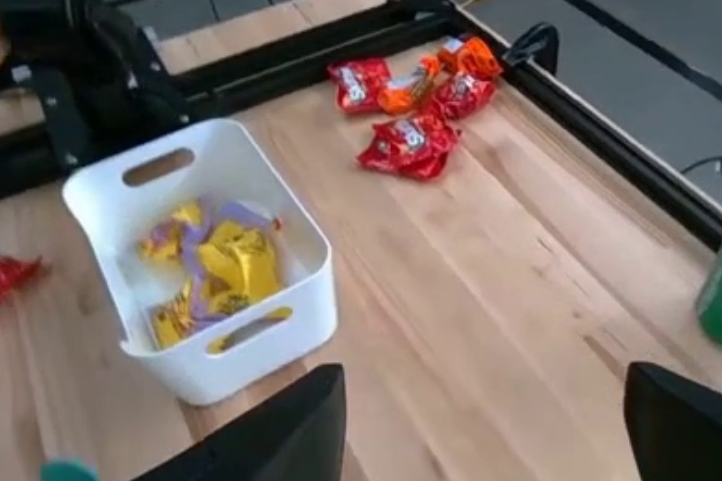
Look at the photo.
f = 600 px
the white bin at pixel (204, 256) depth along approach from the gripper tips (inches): 12.4
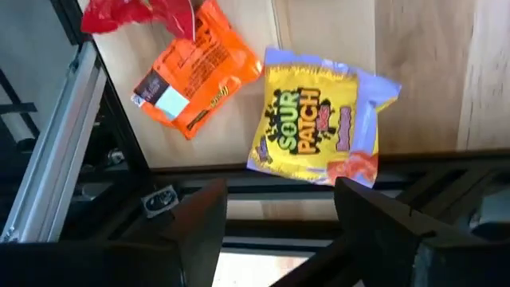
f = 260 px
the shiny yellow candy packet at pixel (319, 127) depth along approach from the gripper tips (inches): 1.7
